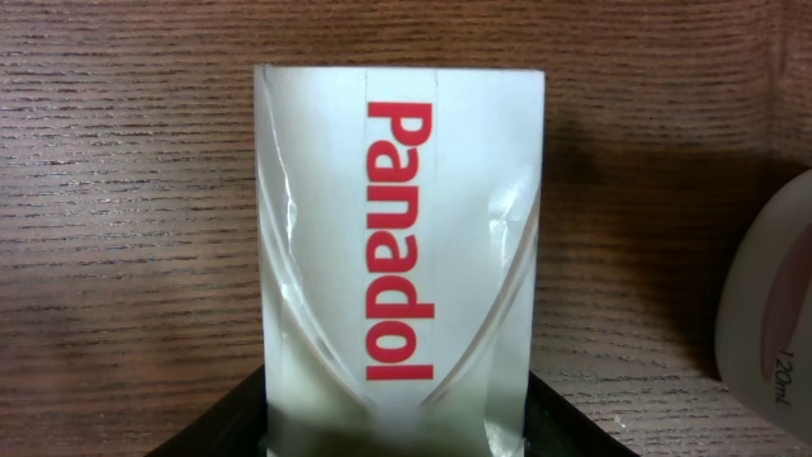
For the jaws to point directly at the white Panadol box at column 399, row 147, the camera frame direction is up.
